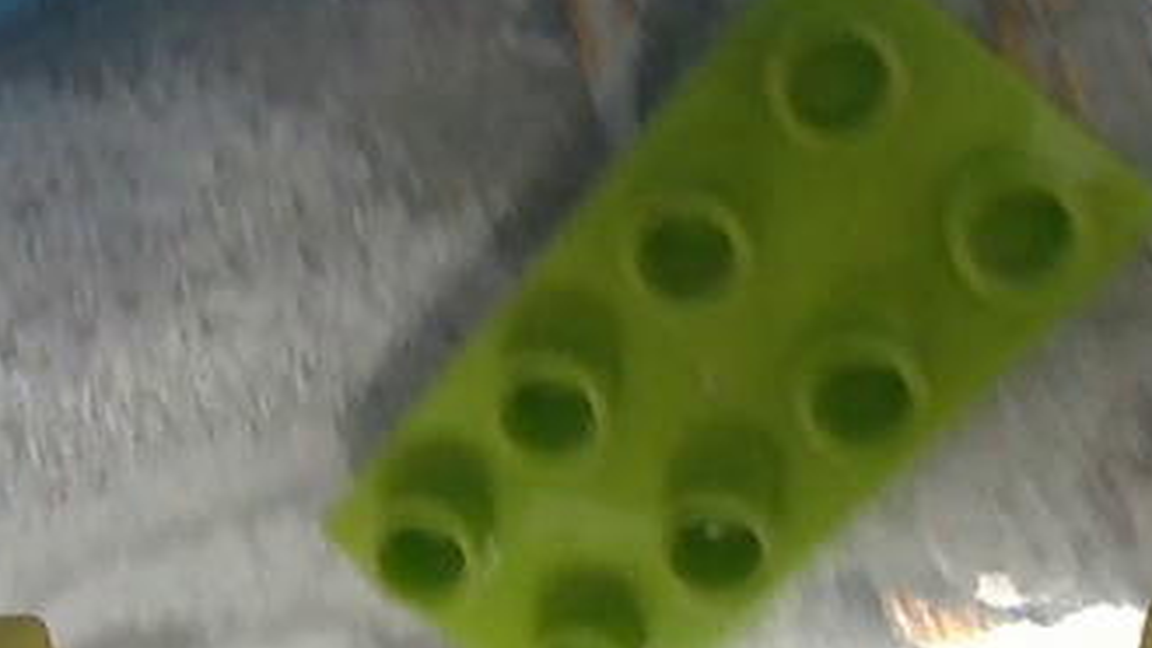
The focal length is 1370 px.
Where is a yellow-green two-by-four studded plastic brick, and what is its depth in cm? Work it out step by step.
Pixel: (747, 327)
Endpoints: (572, 219), (883, 485)
Size in the image = √((883 − 572)² + (485 − 219)²) = 409 px
Actual size ≈ 3.0 cm
Depth = focal length × actual size / size in the image = 1370 × 3.0 / 409 = 10.0 cm
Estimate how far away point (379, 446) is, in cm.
11.9
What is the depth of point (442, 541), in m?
0.110
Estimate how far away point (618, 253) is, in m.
0.101
